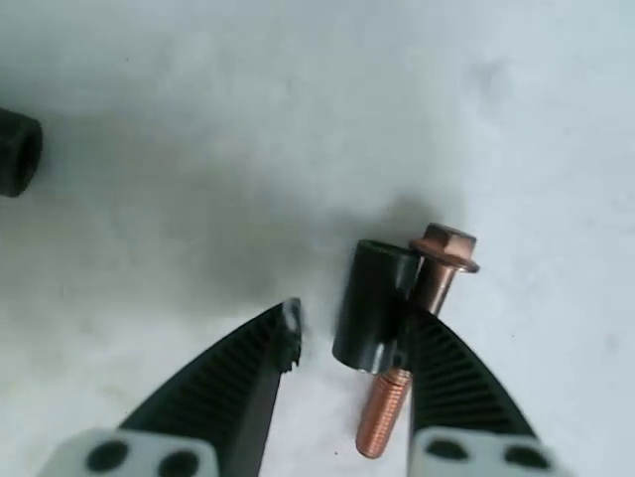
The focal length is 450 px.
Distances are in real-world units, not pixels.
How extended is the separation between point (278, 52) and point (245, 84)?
1.4cm

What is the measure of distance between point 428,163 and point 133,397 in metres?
0.12

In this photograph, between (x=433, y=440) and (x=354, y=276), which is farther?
(x=354, y=276)

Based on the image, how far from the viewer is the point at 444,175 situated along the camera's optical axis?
156mm

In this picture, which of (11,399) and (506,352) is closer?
(11,399)

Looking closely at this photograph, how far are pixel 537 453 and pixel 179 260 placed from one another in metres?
0.11

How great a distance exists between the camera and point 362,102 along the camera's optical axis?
0.14 metres

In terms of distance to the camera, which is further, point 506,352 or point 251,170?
point 506,352

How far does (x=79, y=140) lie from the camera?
12.2 centimetres

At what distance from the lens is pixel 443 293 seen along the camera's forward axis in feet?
0.48

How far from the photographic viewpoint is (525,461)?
0.07m

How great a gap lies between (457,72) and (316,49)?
0.05m

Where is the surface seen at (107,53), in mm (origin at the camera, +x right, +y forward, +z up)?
(-58, 120, 50)

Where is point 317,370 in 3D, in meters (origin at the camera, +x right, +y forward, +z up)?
(-0.003, 0.158, -0.046)

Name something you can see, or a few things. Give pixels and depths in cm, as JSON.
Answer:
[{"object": "copper hex-flange bolt", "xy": [429, 283], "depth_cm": 14.4}]

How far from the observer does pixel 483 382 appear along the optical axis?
9.5cm

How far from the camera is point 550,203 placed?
172 millimetres

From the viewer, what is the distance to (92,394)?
0.14 metres
